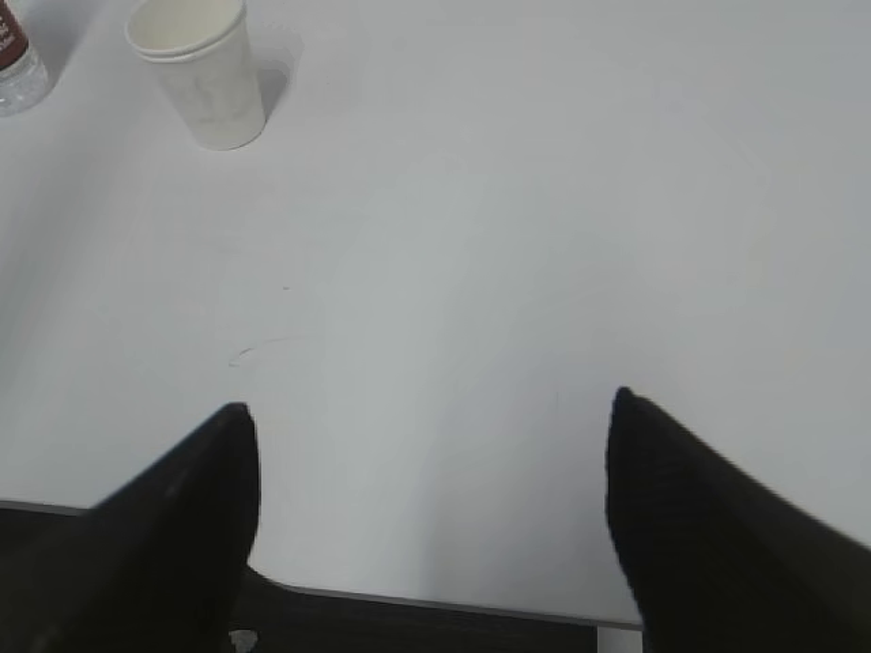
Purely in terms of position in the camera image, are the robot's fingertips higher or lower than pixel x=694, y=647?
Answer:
higher
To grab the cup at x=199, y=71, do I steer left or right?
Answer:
left
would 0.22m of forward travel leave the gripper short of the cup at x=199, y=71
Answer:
yes
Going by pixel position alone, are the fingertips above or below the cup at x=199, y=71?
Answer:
below
